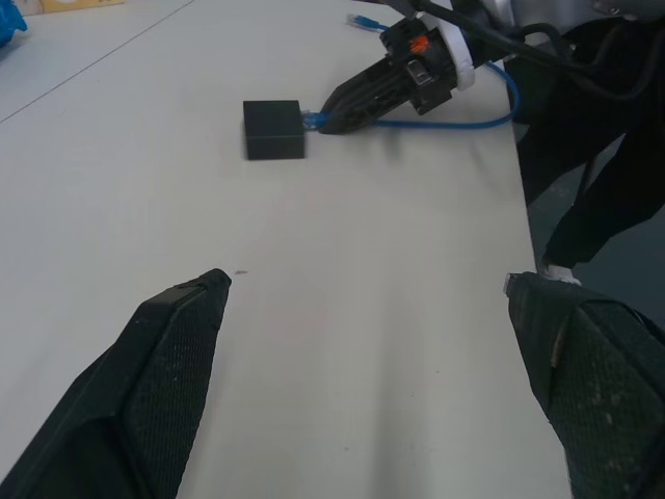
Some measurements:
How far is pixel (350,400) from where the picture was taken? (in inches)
7.0 inches
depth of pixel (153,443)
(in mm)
63 millimetres
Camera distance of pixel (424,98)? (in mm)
276 millimetres
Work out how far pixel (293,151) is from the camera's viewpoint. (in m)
0.286 metres
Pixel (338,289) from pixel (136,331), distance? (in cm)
15.2 centimetres
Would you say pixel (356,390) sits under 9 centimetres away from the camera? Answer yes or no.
No
